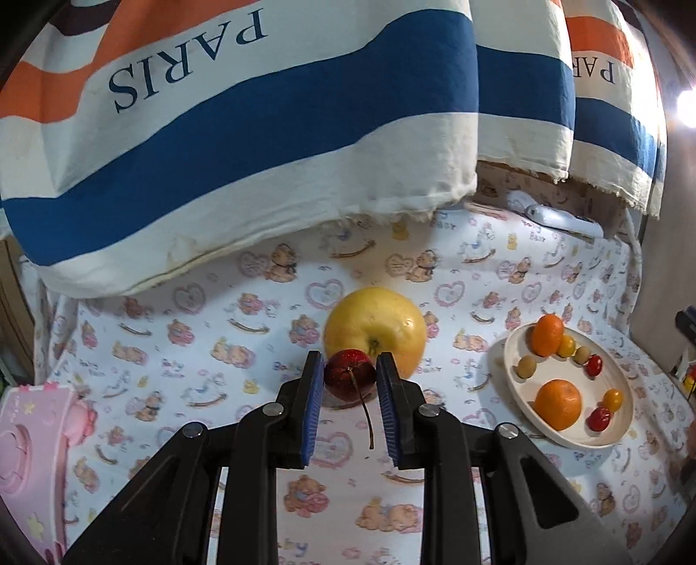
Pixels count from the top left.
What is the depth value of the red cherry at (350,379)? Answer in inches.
4.9 inches

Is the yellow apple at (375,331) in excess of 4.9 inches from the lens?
yes

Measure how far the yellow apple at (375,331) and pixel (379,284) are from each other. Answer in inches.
2.6 inches

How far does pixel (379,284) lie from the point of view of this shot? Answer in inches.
10.0 inches

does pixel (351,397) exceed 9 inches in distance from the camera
no

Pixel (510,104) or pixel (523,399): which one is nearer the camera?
pixel (510,104)

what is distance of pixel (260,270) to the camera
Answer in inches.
9.0 inches

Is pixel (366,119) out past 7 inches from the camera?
no

